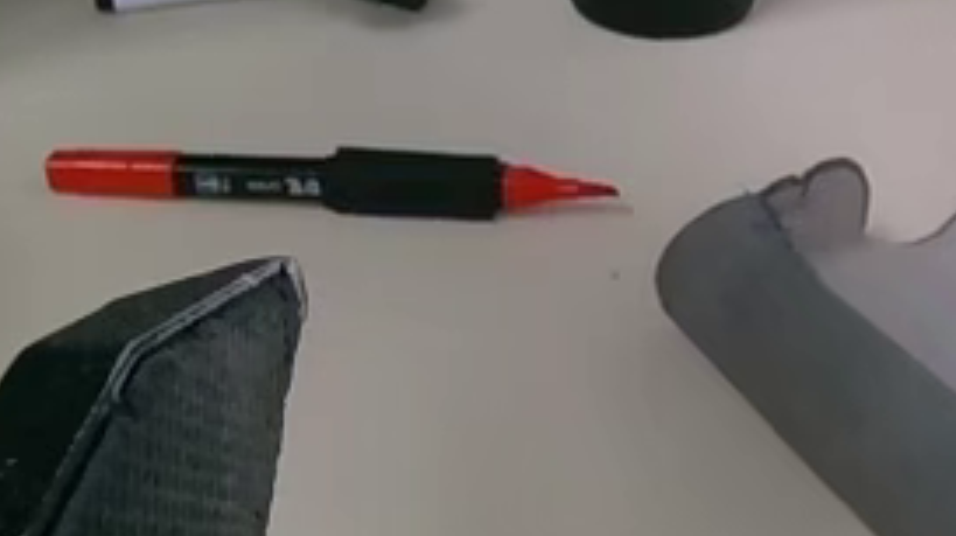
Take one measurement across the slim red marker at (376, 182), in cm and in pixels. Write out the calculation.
Physical span ≈ 13.4 cm
Edge pixels: (47, 162), (610, 197)
Span in pixels = √((610 - 47)² + (197 - 162)²) = 564 px
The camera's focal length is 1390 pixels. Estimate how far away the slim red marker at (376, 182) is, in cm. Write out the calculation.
Depth = focal length · physical span / span in pixels = 1390 · 13.4 / 564 = 33.0 cm
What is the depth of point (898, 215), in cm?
33.5
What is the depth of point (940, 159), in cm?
35.9
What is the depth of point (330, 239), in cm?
31.8
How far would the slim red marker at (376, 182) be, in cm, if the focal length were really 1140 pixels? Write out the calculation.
Depth = focal length · physical span / span in pixels = 1140 · 13.4 / 564 = 27.1 cm
